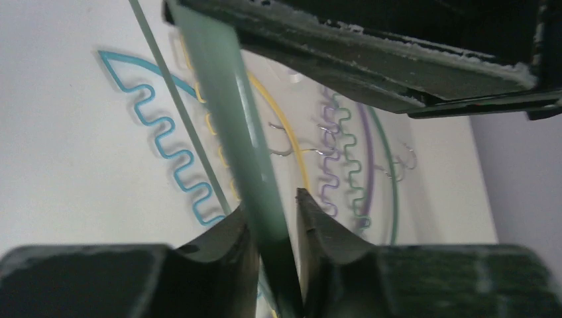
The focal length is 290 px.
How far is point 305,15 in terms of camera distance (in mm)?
60

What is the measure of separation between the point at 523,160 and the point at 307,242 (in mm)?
845

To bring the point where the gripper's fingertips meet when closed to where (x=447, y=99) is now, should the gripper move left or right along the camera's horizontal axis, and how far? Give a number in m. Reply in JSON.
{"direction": "right", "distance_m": 0.051}

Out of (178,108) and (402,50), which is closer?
(402,50)

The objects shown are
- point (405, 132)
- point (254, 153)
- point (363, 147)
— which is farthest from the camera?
point (405, 132)

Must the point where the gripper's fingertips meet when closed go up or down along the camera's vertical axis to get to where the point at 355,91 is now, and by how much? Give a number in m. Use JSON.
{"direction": "up", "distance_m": 0.040}

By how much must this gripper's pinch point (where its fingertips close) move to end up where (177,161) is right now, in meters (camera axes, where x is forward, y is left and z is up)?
(0.210, 0.131, 0.016)

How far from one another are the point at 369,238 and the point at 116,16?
0.50 metres

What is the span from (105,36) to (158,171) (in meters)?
0.18

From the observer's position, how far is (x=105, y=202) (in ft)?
1.02

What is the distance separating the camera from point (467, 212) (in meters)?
0.65

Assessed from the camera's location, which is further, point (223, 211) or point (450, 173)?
point (450, 173)

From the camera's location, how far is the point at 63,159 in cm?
30.3

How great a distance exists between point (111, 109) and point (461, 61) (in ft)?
1.21

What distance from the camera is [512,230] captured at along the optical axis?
0.71 m

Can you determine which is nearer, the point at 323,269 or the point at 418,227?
the point at 323,269

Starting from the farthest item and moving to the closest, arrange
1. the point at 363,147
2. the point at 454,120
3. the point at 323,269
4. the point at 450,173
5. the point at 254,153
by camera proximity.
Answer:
the point at 454,120 > the point at 450,173 > the point at 363,147 > the point at 254,153 > the point at 323,269

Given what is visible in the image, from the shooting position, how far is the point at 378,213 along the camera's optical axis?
1.675ft

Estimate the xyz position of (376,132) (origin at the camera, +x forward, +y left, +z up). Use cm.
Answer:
(56.0, -18.4, 5.5)

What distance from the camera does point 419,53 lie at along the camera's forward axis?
0.06 m

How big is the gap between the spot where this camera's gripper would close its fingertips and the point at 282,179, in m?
0.28

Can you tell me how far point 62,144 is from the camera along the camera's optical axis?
30.6 centimetres

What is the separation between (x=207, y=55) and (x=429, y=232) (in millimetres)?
612

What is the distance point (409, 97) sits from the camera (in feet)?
0.29

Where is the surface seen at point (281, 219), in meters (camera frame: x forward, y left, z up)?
(0.092, 0.000, -0.019)

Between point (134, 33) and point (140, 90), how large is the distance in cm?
8.2

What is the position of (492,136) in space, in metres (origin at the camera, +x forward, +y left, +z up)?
(0.761, -0.565, 0.065)
